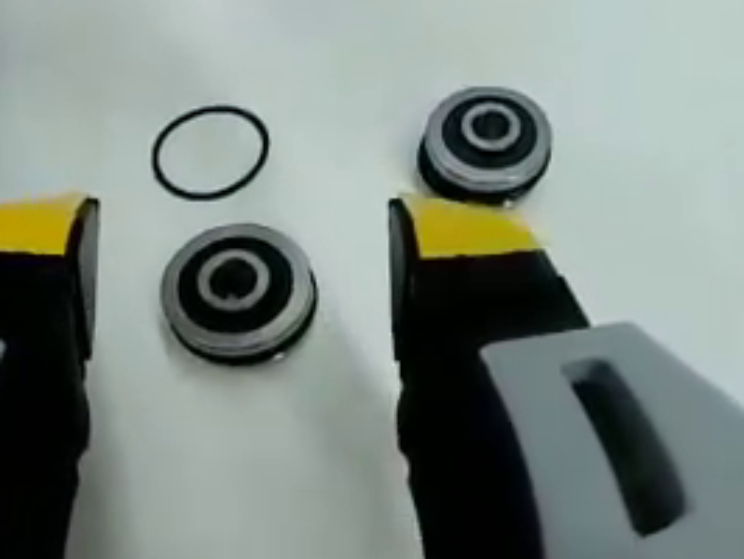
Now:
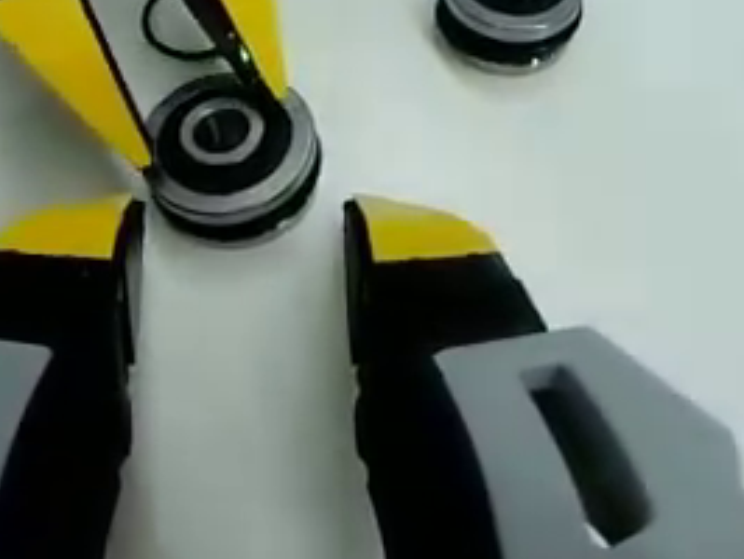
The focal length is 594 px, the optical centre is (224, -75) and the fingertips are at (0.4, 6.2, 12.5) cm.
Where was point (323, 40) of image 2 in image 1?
[313, 164]
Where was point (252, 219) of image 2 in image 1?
[258, 352]
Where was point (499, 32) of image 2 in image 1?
[474, 183]
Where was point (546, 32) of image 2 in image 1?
[517, 181]
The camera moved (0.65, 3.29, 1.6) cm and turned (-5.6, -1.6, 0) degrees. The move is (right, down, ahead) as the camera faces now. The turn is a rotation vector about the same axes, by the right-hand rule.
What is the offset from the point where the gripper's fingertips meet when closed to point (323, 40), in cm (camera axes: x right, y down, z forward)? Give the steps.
Match in image 1: (313, 164)
Lens distortion: too large to triangulate
Depth ~ 17.3 cm
Right of the camera = (x - centre x) * depth / focal length = (323 - 224) * 17.3 / 594 = 2.9 cm
Down from the camera = (y - centre y) * depth / focal length = (40 - (-75)) * 17.3 / 594 = 3.3 cm
From the fingertips = (right, down, depth) - fingertips = (2.9, 3.3, 17.3) - (0.4, 6.2, 12.5) = (2.5, -2.9, 4.8) cm
Between the fingers? no
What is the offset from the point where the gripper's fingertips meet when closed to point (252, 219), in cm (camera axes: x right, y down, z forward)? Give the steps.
Match in image 1: (258, 352)
Lens distortion: too large to triangulate
Depth ~ 11.5 cm
Right of the camera ~ 0.6 cm
Down from the camera ~ 6.2 cm
From the fingertips = (right, down, depth) - fingertips = (0.6, 6.2, 11.5) - (0.4, 6.2, 12.5) = (0.2, 0.0, -1.0) cm
Between the fingers? yes
